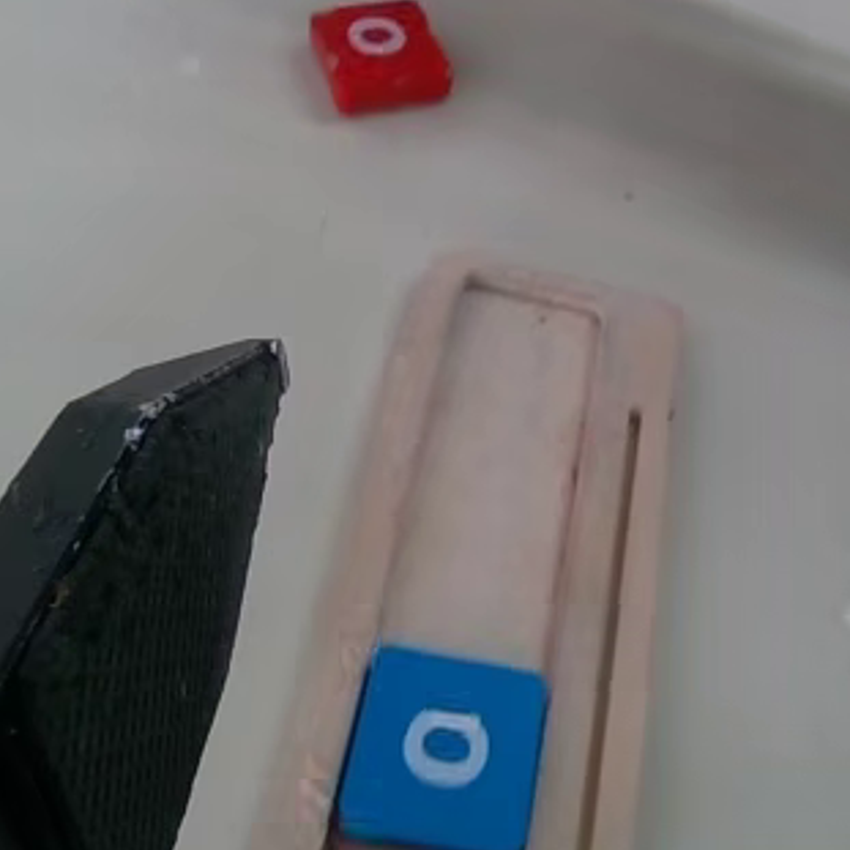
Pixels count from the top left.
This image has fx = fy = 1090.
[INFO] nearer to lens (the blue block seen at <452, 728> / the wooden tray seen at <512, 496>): the blue block
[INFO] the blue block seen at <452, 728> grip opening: 3.1 cm
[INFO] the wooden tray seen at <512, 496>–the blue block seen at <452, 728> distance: 4.5 cm
